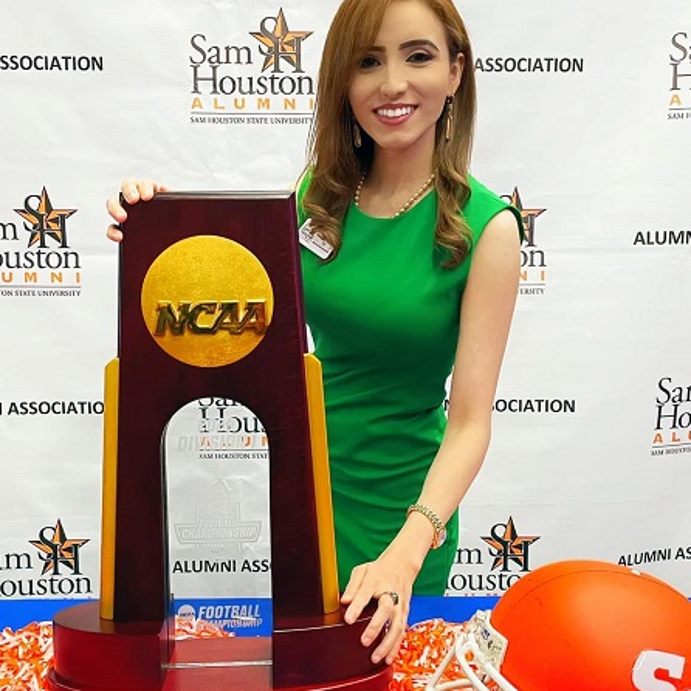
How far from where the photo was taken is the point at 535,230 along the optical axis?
246 centimetres

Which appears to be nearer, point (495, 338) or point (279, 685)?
point (279, 685)

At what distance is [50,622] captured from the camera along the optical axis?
4.28ft

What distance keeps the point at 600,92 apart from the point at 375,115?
4.21ft

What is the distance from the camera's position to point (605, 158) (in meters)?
2.43

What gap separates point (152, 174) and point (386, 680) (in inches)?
65.9

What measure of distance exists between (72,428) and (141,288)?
1.55 meters

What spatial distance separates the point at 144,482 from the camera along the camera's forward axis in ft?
3.25

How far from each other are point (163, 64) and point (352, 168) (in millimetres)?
1087

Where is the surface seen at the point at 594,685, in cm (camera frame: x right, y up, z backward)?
(22, -30, -80)

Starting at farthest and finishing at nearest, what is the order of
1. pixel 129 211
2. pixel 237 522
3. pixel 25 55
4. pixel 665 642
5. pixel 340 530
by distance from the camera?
pixel 25 55
pixel 340 530
pixel 237 522
pixel 129 211
pixel 665 642

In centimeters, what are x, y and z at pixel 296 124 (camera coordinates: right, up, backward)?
(-13, 57, -239)

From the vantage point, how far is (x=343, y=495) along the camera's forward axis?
160 centimetres

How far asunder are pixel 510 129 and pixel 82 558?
1623 mm

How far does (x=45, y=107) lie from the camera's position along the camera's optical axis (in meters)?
2.32

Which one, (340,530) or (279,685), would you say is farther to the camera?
(340,530)

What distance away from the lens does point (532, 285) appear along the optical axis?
2473 mm

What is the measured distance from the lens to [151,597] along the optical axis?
1.00m

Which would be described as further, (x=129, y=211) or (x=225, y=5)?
(x=225, y=5)

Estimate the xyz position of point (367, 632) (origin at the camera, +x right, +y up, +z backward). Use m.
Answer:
(0.02, -0.32, -0.99)

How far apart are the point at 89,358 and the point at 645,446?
1.53 meters

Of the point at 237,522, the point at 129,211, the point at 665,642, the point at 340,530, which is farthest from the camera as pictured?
the point at 340,530

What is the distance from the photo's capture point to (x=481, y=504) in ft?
8.21
